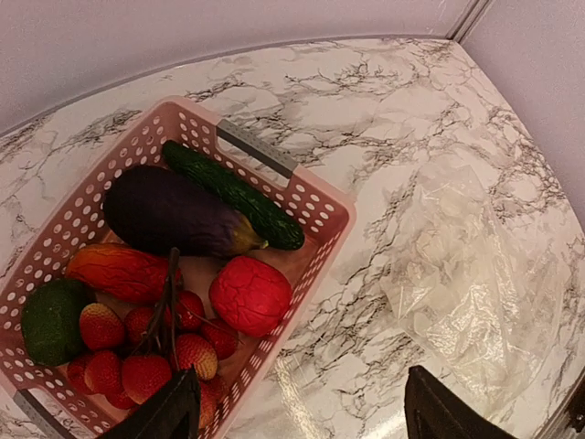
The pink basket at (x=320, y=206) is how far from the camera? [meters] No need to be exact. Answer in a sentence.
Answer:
In this image, the depth of the pink basket at (x=320, y=206) is roughly 0.27m.
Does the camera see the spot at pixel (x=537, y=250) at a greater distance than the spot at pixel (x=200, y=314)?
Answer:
yep
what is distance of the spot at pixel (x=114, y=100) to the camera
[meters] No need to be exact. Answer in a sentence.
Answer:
The spot at pixel (x=114, y=100) lies at roughly 0.34m from the camera.
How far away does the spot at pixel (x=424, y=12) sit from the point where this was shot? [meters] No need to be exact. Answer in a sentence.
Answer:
Judging by eye, the spot at pixel (x=424, y=12) is 0.49m from the camera.
